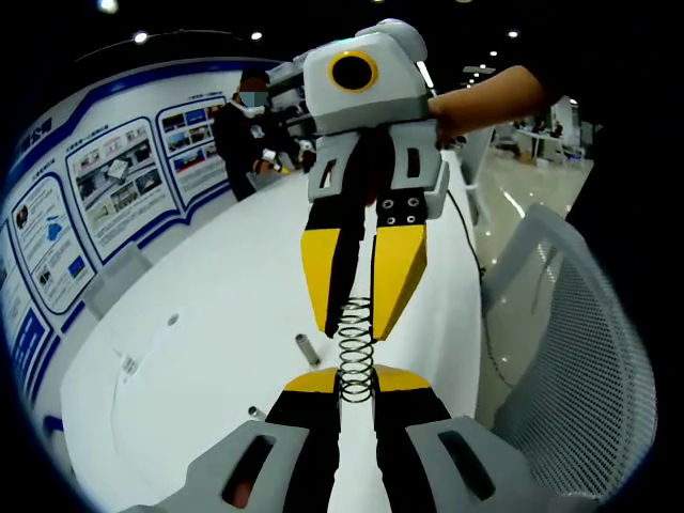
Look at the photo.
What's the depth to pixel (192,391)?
It's about 0.249 m away.
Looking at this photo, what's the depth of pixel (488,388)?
0.223 m from the camera.
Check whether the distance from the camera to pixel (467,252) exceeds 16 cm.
Yes
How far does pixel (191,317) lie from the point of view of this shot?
It's 0.400 m away.
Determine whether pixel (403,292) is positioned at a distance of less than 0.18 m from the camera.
Yes
